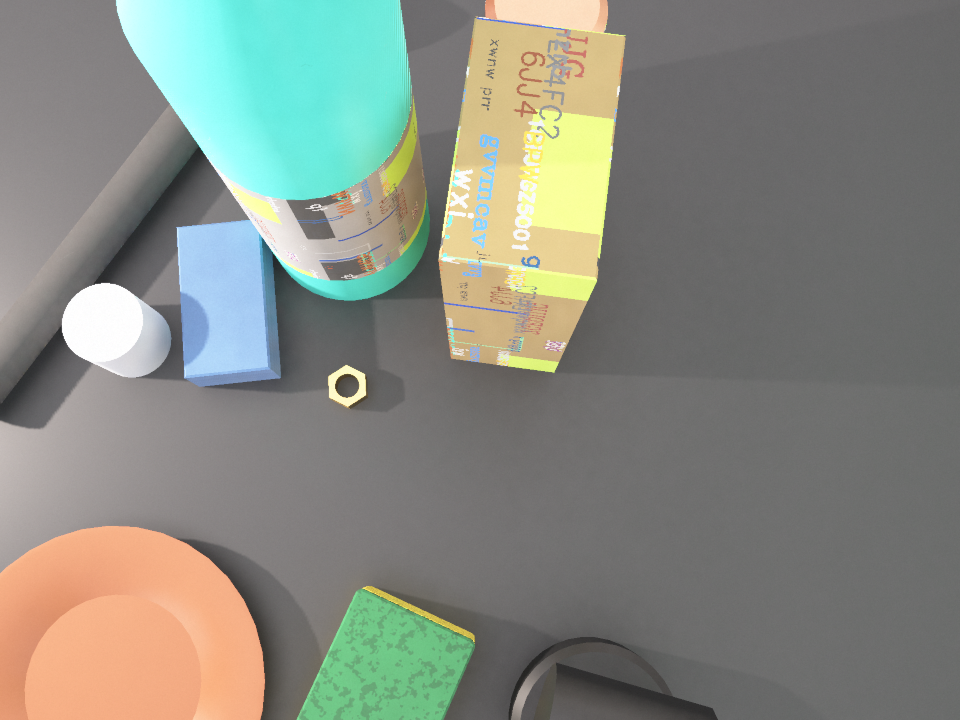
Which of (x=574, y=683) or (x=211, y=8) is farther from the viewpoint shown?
(x=574, y=683)

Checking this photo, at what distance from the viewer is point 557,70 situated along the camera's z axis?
347 millimetres

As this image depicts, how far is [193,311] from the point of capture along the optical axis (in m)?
0.488

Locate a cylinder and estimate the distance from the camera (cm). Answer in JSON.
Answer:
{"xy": [116, 330], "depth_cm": 47.0}

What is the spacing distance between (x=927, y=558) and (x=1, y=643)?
0.472 m

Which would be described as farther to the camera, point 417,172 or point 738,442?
point 738,442

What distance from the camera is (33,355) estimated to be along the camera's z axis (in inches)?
19.63

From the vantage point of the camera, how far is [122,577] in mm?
483

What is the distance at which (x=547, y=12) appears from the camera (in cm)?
40.6

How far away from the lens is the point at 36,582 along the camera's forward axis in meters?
0.478

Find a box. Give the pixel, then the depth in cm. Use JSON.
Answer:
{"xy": [528, 190], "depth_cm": 33.8}

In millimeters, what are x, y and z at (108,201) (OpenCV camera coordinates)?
(-196, -84, 503)

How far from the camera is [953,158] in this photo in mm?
537

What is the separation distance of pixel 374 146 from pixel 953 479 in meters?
0.355

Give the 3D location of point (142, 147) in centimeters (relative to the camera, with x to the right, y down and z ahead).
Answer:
(-18.0, -11.4, 51.0)

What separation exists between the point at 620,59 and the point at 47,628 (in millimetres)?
389

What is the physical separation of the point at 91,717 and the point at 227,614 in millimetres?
85

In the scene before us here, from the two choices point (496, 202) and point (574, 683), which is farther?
point (574, 683)

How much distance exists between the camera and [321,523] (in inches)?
19.57
